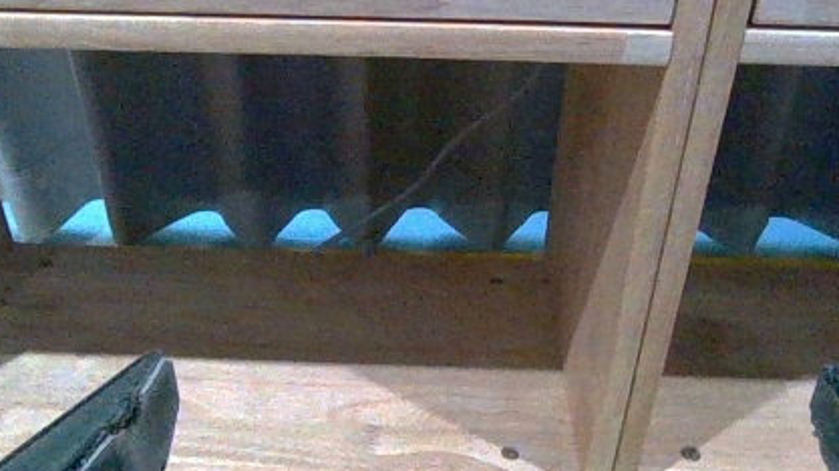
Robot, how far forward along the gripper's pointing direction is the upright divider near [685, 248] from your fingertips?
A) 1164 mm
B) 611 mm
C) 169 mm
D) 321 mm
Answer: D)
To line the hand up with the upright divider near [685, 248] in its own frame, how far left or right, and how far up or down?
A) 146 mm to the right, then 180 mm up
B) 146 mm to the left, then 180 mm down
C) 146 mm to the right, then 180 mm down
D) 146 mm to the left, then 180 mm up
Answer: C)
